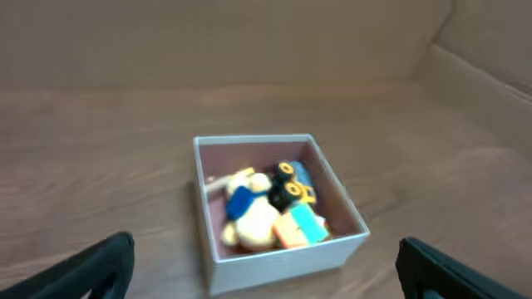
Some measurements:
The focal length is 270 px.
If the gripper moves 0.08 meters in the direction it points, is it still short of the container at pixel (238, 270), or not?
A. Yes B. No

A. Yes

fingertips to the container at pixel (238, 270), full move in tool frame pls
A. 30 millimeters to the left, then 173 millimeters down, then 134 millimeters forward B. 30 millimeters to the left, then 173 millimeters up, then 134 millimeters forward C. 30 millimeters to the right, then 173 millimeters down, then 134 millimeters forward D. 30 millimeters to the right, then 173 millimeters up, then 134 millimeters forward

A. 30 millimeters to the left, then 173 millimeters down, then 134 millimeters forward

